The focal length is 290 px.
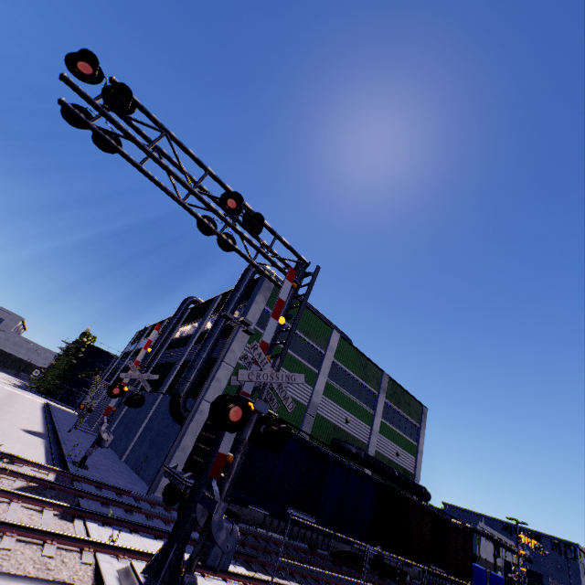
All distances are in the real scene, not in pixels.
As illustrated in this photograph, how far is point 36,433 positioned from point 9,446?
22.2ft

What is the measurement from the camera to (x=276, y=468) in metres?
14.0

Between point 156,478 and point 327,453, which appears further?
point 327,453

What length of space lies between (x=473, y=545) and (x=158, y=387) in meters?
74.1

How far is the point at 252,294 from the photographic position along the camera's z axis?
2202 cm

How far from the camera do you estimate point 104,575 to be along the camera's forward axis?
585 cm

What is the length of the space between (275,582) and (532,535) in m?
106

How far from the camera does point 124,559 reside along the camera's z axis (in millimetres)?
6793

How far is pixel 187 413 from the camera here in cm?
1750

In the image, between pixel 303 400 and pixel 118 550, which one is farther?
pixel 303 400

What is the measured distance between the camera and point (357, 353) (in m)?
27.7

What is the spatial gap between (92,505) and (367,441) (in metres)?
22.1

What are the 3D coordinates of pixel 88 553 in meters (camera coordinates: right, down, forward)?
(-4.47, 5.72, 6.41)

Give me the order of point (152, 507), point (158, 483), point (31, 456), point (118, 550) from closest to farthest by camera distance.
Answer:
point (118, 550), point (152, 507), point (31, 456), point (158, 483)

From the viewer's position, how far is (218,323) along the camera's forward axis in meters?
20.1

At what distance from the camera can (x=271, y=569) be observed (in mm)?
11148

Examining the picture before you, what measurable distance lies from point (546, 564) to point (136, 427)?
10491 cm

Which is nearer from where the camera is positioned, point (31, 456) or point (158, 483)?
point (31, 456)

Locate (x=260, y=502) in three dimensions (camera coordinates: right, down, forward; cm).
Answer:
(-145, 938, 1308)

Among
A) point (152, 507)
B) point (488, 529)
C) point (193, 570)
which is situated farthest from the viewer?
point (488, 529)

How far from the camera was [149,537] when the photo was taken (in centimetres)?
887

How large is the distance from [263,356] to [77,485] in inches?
384

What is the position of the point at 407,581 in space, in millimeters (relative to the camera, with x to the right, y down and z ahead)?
(8585, 21651, 21891)
